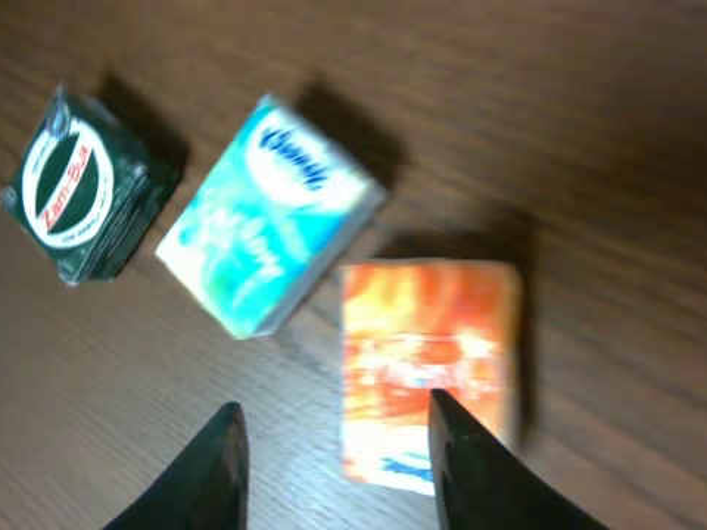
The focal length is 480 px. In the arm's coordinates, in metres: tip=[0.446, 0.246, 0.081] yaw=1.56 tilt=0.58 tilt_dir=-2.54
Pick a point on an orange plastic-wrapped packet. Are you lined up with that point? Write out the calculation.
Orange plastic-wrapped packet: at (430, 308)
Going straight down, the gripper lands at: (388, 380)
Offset right in the image ~ 0.013 m
Offset up in the image ~ 0.023 m
Image right, in the arm's axes = (cos(yaw), sin(yaw)) = (cos(1.56), sin(1.56)) = (0.011, 1.000)
Image up, in the arm's axes = (-sin(yaw), cos(yaw)) = (-1.000, 0.011)
Move = offset right * image right + offset up * image up = 0.013 * (0.011, 1.000) + 0.023 * (-1.000, 0.011) = (-0.023, 0.013) m
Target = tip + move = (0.446, 0.246) + (-0.023, 0.013) = (0.423, 0.259) m
Distance to move = sqrt((-0.023)**2 + 0.013**2) = 0.026 m
Lined up (within 0.02 m)? 0.026 >= 0.02, so no
